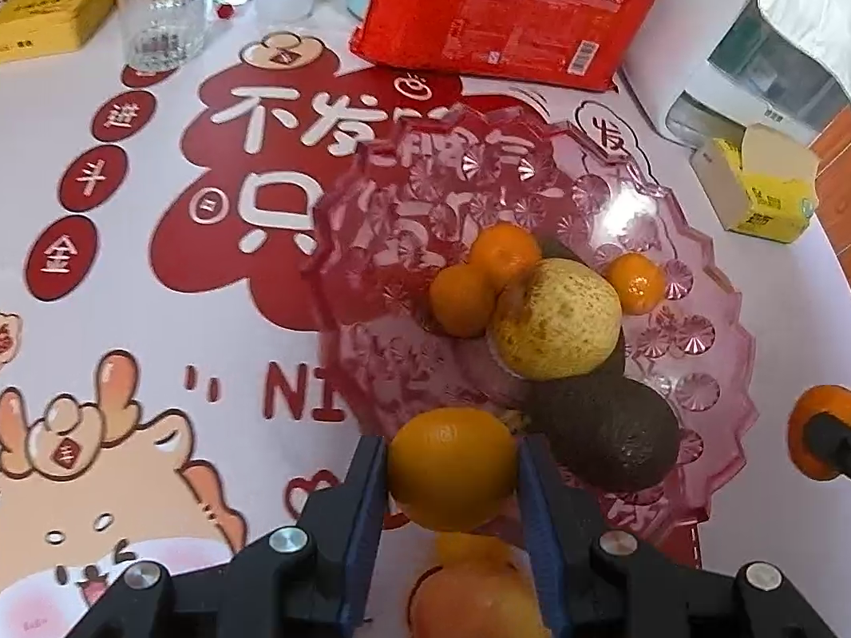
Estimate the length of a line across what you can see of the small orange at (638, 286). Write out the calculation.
Actual size: about 3.9 cm
Opposite edges: (621, 254), (651, 308)
Apparent size = sqrt((651 - 621)^2 + (308 - 254)^2) = 62 px
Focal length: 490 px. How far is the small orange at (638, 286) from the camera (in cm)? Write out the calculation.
Distance from the camera = focal length * actual size / apparent size = 490 * 3.9 / 62 = 30.8 cm
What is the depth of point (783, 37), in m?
0.32
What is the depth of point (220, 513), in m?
0.21
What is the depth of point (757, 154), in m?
0.43
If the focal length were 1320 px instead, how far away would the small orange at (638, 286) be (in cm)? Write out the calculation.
Distance from the camera = focal length * actual size / apparent size = 1320 * 3.9 / 62 = 83.0 cm
